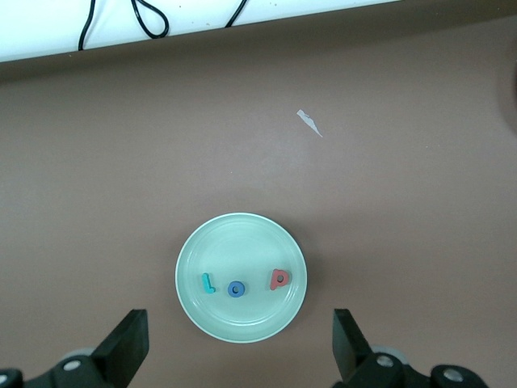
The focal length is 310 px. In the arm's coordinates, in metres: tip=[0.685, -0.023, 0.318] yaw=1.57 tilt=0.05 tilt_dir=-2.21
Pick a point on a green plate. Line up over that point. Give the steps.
Green plate: pixel (237, 246)
Spot straight below the gripper: (262, 226)
Error right in the picture ≈ -0.039 m
Error up in the picture ≈ -0.032 m
Picture right, in the arm's axes = (cos(yaw), sin(yaw)) = (cos(1.57), sin(1.57)) = (0.001, 1.000)
Picture up, in the arm's axes = (-sin(yaw), cos(yaw)) = (-1.000, 0.001)
Move = error right * picture right + error up * picture up = -0.039 * (0.001, 1.000) + (-0.032) * (-1.000, 0.001) = (0.032, -0.039) m
Goal = tip + move = (0.685, -0.023) + (0.032, -0.039) = (0.717, -0.062) m
Length of the move = sqrt(0.032^2 + (-0.039)^2) = 0.050 m
Lined up before moving (within 0.02 m)? 0.050 >= 0.02, so no
